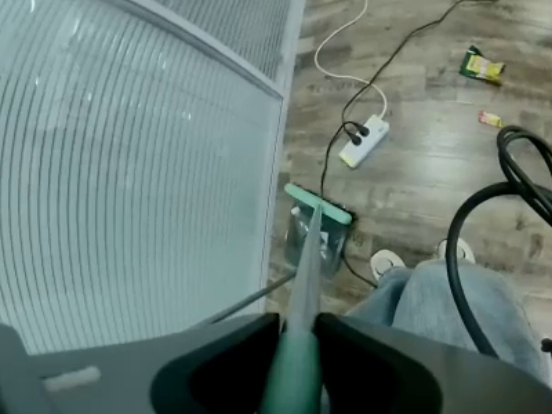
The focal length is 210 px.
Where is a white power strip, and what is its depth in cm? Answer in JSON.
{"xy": [353, 155], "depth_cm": 71.1}
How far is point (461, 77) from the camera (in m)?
0.530
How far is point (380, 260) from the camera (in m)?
0.656
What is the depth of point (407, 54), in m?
0.616
